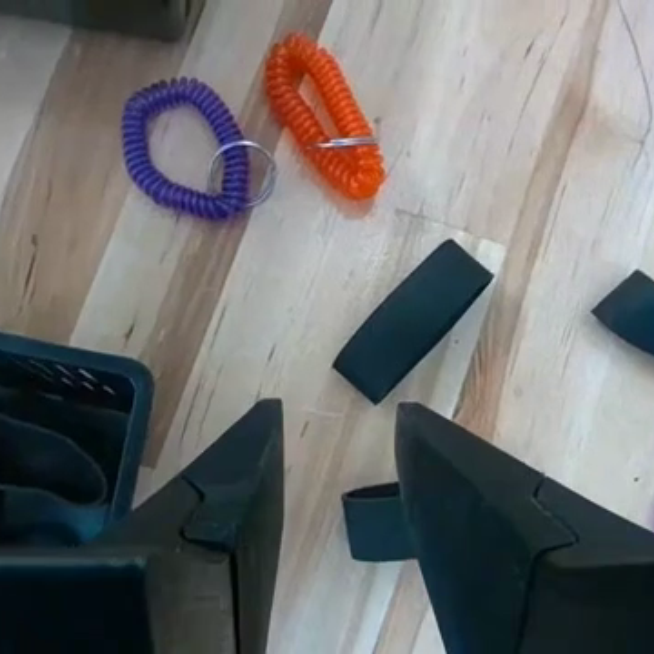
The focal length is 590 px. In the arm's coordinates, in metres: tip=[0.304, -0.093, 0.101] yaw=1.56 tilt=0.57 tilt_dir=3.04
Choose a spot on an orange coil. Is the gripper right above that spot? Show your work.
Orange coil: at (347, 166)
Spot straight below the gripper: (299, 446)
Error right in the image ≈ 0.016 m
Error up in the image ≈ 0.091 m
Image right, in the arm's axes = (cos(yaw), sin(yaw)) = (cos(1.56), sin(1.56)) = (0.011, 1.000)
Image up, in the arm's axes = (-sin(yaw), cos(yaw)) = (-1.000, 0.011)
Move = error right · image right + error up · image up = 0.016 · (0.011, 1.000) + 0.091 · (-1.000, 0.011) = (-0.091, 0.017) m
New position = tip + move = (0.304, -0.093) + (-0.091, 0.017) = (0.213, -0.076) m
Length of the move = √((-0.091)² + 0.017²) = 0.093 m
Lined up (within 0.02 m)? 0.093 ≥ 0.02, so no
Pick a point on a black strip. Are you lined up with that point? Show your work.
Black strip: at (429, 300)
Spot straight below the gripper: (299, 446)
Error right in the image ≈ 0.043 m
Error up in the image ≈ 0.045 m
Image right, in the arm's axes = (cos(yaw), sin(yaw)) = (cos(1.56), sin(1.56)) = (0.011, 1.000)
Image up, in the arm's axes = (-sin(yaw), cos(yaw)) = (-1.000, 0.011)
Move = error right · image right + error up · image up = 0.043 · (0.011, 1.000) + 0.045 · (-1.000, 0.011) = (-0.045, 0.043) m
New position = tip + move = (0.304, -0.093) + (-0.045, 0.043) = (0.259, -0.050) m
Length of the move = √((-0.045)² + 0.043²) = 0.062 m
Lined up (within 0.02 m)? 0.062 ≥ 0.02, so no
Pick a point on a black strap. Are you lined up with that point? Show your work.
Black strap: at (373, 507)
Spot straight below the gripper: (299, 446)
Error right in the image ≈ 0.022 m
Error up in the image ≈ -0.019 m
Image right, in the arm's axes = (cos(yaw), sin(yaw)) = (cos(1.56), sin(1.56)) = (0.011, 1.000)
Image up, in the arm's axes = (-sin(yaw), cos(yaw)) = (-1.000, 0.011)
Move = error right · image right + error up · image up = 0.022 · (0.011, 1.000) + (-0.019) · (-1.000, 0.011) = (0.019, 0.022) m
New position = tip + move = (0.304, -0.093) + (0.019, 0.022) = (0.323, -0.071) m
Length of the move = √(0.019² + 0.022²) = 0.029 m
Lined up (within 0.02 m)? 0.029 ≥ 0.02, so no
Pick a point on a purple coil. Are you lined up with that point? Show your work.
Purple coil: at (171, 93)
Spot straight below the gripper: (299, 446)
Error right in the image ≈ -0.044 m
Error up in the image ≈ 0.122 m
Image right, in the arm's axes = (cos(yaw), sin(yaw)) = (cos(1.56), sin(1.56)) = (0.011, 1.000)
Image up, in the arm's axes = (-sin(yaw), cos(yaw)) = (-1.000, 0.011)
Move = error right · image right + error up · image up = -0.044 · (0.011, 1.000) + 0.122 · (-1.000, 0.011) = (-0.122, -0.043) m
New position = tip + move = (0.304, -0.093) + (-0.122, -0.043) = (0.182, -0.136) m
Length of the move = √((-0.122)² + (-0.043)²) = 0.129 m
Lined up (within 0.02 m)? 0.129 ≥ 0.02, so no
